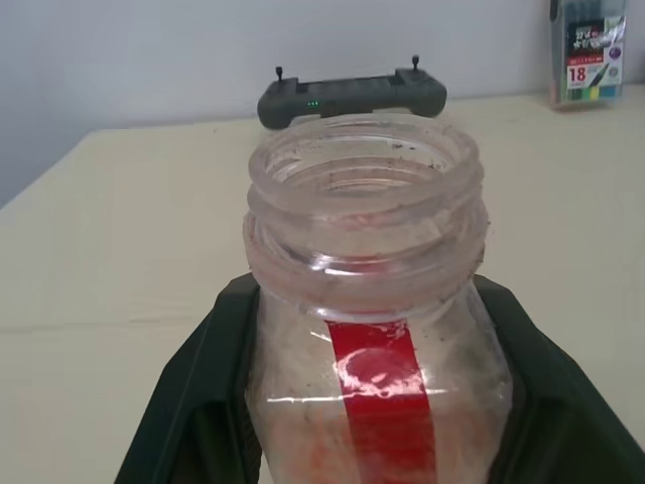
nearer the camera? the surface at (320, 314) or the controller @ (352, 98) The surface at (320, 314)
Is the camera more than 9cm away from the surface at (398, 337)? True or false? False
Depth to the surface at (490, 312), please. 7.1cm
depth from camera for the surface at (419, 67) 54.8cm
